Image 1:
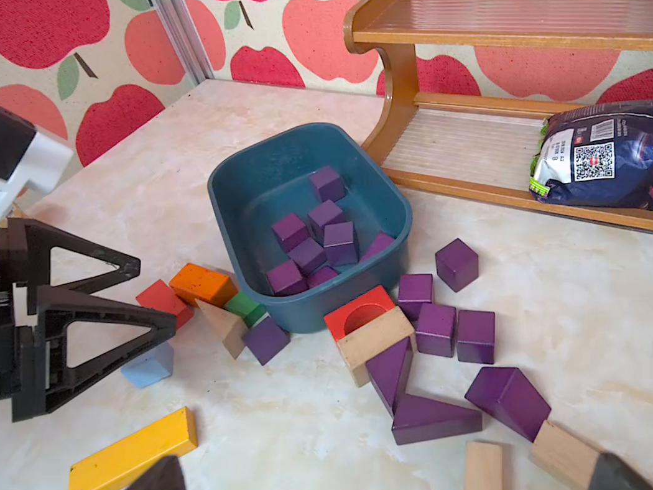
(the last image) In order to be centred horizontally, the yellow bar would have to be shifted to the right.
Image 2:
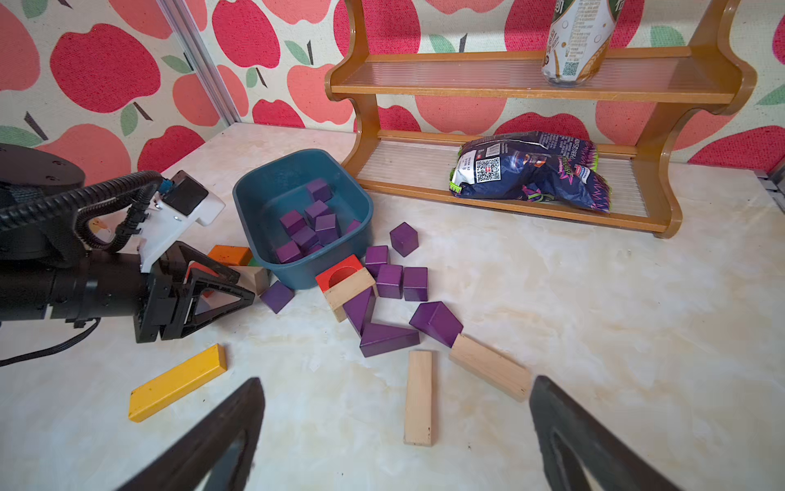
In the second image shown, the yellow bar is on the left.
